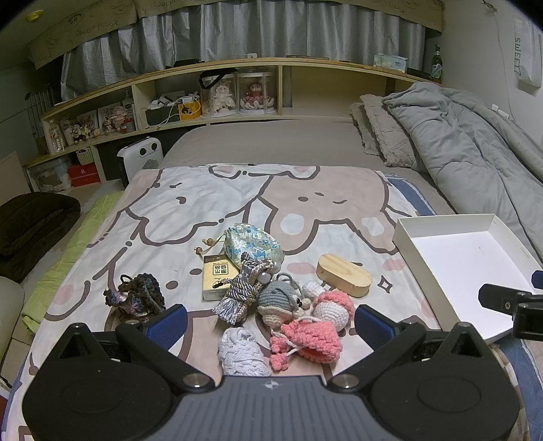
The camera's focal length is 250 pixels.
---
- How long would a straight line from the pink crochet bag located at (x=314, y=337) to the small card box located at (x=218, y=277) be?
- 6.3 inches.
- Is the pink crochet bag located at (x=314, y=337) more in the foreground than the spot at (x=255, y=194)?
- Yes.
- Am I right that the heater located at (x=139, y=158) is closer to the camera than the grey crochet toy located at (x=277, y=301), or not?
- No.
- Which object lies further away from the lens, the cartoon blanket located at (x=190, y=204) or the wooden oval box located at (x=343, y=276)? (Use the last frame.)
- The cartoon blanket.
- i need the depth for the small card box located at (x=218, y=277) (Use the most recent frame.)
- 13.9 inches.
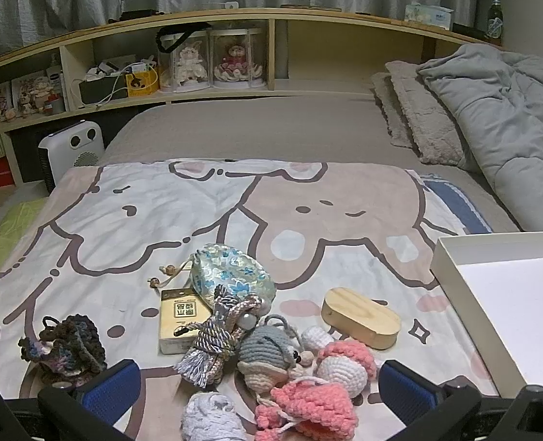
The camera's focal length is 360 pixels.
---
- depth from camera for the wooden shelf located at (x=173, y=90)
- 46.2 inches.
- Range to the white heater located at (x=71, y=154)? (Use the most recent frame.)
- 40.2 inches.
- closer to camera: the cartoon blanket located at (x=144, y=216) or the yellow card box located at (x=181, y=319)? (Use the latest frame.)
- The yellow card box.
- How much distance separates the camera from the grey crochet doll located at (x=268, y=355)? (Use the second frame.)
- 11.5 inches.
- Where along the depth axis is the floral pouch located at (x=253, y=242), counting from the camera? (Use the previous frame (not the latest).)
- 15.4 inches.
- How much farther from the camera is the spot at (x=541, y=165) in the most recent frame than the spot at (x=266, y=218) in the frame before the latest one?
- 3.8 inches.
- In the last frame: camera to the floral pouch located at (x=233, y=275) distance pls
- 15.1 inches.
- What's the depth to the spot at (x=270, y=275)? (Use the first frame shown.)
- 12.4 inches.
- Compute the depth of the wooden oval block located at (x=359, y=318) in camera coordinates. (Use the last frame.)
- 14.3 inches.
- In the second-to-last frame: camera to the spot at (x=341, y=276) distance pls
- 14.5 inches.
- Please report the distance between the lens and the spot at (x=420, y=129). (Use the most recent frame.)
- 33.4 inches.
